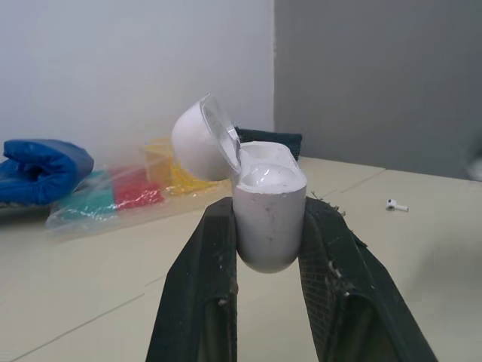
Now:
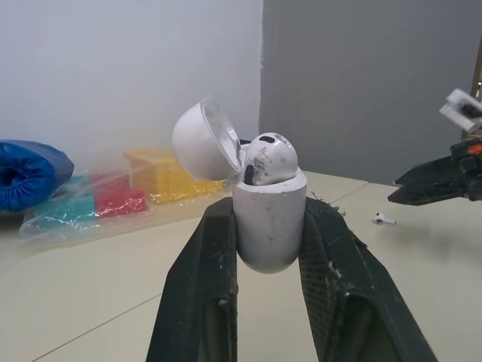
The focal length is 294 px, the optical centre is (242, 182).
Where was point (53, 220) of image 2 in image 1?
[76, 212]
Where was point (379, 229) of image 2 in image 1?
[391, 216]
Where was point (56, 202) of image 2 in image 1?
[78, 195]
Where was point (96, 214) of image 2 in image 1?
[115, 206]
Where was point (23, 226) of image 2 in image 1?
[50, 218]
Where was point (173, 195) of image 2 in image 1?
[188, 187]
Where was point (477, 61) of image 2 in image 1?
out of view
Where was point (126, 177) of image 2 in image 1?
[143, 170]
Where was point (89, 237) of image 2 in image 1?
[109, 228]
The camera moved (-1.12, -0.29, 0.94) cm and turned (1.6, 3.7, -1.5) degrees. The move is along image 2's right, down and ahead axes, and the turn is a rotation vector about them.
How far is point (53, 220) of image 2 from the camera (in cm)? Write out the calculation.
In image 1: (76, 212)
Lens distortion: small
Without the rotation = (76, 212) rotated by (-1.6, -3.7, 1.5) degrees = (49, 217)
Disparity in x = 49 − 53 = -4 px, too small to triangulate
Depth by eye ≈ 37.2 cm
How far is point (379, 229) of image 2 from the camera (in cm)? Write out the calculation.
In image 1: (391, 216)
Lens distortion: small
Without the rotation = (391, 216) rotated by (-1.6, -3.7, 1.5) degrees = (367, 227)
Disparity in x = 367 − 379 = -12 px
Pixels from centre = 367 − 242 = 125 px
Depth = (focal length × move right − pixels from centre × move ahead) ÷ disparity = (294 × (-1.12) − 125 × 0.94) ÷ (-12) = (-329.28 − 117.5) ÷ (-12) = -446.78 ÷ (-12) = 37.2 cm
